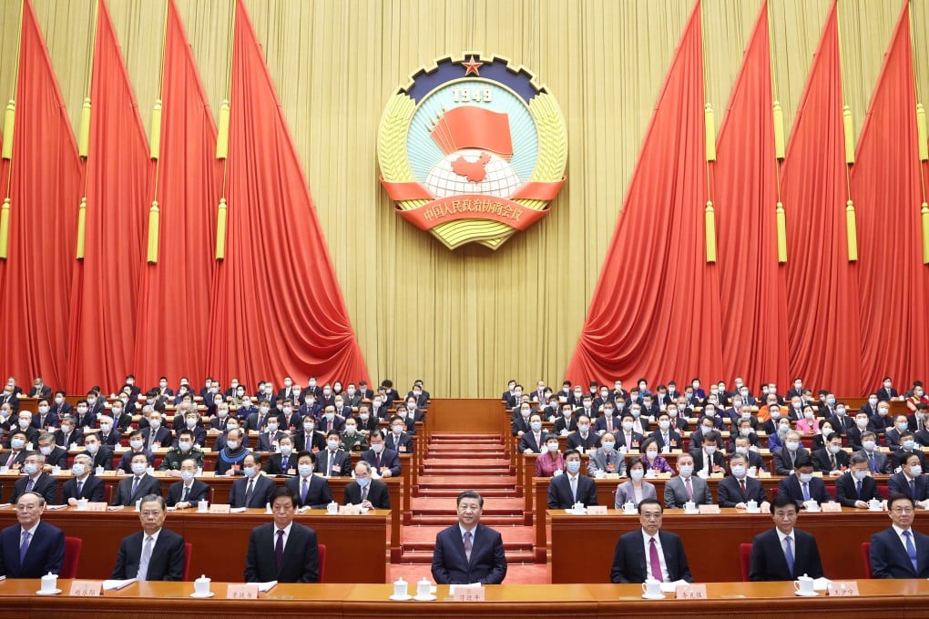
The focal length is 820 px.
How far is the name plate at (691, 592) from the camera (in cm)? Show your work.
Edges: (675, 591), (706, 591)
Real size ~ 13.1 cm
Size in pixels = 706 - 675 = 31 px
Distance from the camera = focal length * real size / size in pixels = 820 * 13.1 / 31 = 346.5 cm
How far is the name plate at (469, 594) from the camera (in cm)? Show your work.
Edges: (450, 594), (484, 593)
Real size ~ 14.3 cm
Size in pixels = sqrt((484 - 450)**2 + (594 - 593)**2) = 34 px
Distance from the camera = focal length * real size / size in pixels = 820 * 14.3 / 34 = 344.9 cm
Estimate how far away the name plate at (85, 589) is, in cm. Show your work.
Edges: (69, 589), (102, 589)
Real size ~ 13.7 cm
Size in pixels = 102 - 69 = 33 px
Distance from the camera = focal length * real size / size in pixels = 820 * 13.7 / 33 = 340.4 cm
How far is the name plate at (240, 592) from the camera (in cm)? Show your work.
Edges: (226, 591), (259, 591)
Real size ~ 13.4 cm
Size in pixels = 259 - 226 = 33 px
Distance from the camera = focal length * real size / size in pixels = 820 * 13.4 / 33 = 333.0 cm
